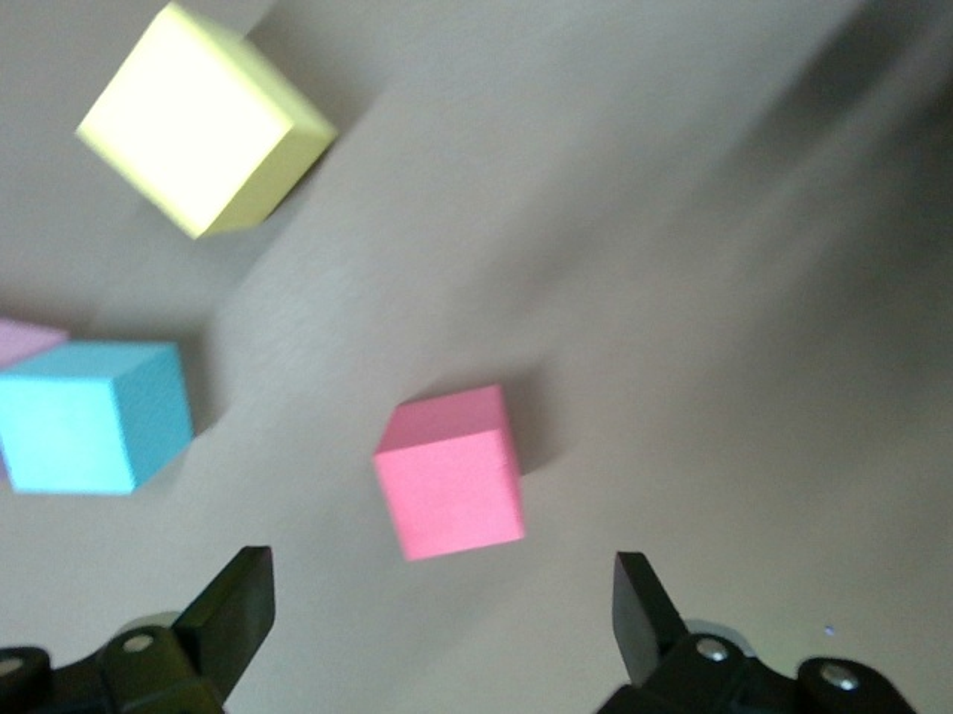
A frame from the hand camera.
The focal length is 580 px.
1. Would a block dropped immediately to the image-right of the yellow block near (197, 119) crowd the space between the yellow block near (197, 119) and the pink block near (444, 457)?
yes
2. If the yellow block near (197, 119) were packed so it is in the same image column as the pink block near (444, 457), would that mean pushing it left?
no
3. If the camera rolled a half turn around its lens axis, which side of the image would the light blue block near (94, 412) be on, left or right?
right
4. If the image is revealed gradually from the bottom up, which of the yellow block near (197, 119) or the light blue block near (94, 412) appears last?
the yellow block
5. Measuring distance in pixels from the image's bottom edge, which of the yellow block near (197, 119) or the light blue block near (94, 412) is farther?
the yellow block
